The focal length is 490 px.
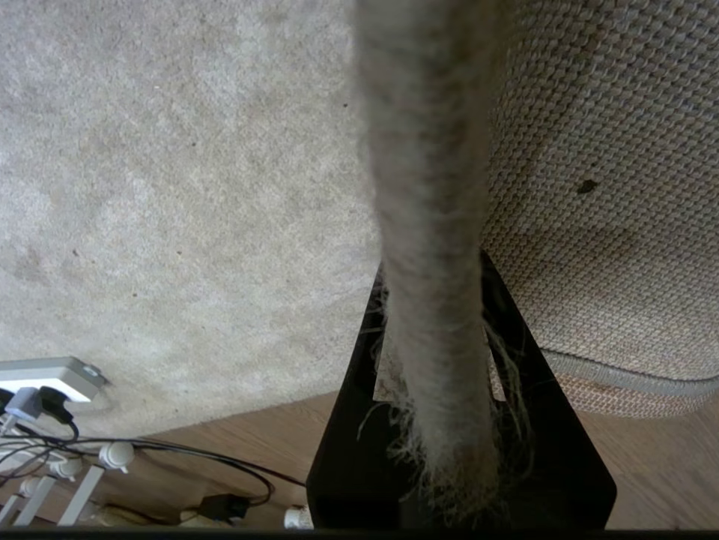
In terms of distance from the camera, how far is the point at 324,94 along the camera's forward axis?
23.8 centimetres

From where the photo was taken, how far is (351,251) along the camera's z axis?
0.320 metres

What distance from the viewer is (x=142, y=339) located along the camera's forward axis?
1.564 ft

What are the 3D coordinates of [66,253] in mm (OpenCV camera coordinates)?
(-231, -13, 391)

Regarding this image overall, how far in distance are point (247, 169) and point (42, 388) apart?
18.52 inches

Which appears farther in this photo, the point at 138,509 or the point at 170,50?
the point at 138,509

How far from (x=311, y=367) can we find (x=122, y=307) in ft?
0.574

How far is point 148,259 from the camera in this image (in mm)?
372

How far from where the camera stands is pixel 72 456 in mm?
833

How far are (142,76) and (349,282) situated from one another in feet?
0.576

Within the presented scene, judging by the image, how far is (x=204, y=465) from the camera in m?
0.746

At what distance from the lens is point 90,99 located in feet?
0.884

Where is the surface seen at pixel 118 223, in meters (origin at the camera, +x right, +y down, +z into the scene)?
(-0.169, -0.033, 0.347)

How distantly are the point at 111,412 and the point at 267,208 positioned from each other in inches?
19.68

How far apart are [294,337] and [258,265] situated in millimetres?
92

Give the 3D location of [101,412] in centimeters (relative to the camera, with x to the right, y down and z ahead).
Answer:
(-35.2, 19.5, 67.0)

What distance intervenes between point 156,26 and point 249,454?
0.579 m

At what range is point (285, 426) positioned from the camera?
0.574 metres

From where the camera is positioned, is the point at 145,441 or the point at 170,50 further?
the point at 145,441

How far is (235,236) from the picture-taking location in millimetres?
331

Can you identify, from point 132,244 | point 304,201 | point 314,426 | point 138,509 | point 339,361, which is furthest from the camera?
point 138,509

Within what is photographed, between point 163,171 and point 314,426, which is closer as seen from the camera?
point 163,171

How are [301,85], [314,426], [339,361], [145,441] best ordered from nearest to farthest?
[301,85]
[339,361]
[314,426]
[145,441]
